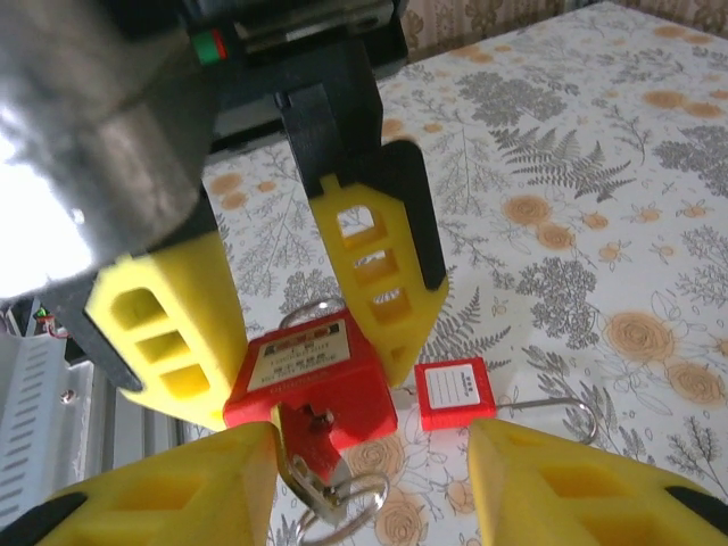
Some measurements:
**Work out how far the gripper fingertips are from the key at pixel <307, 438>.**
Around 15 millimeters.

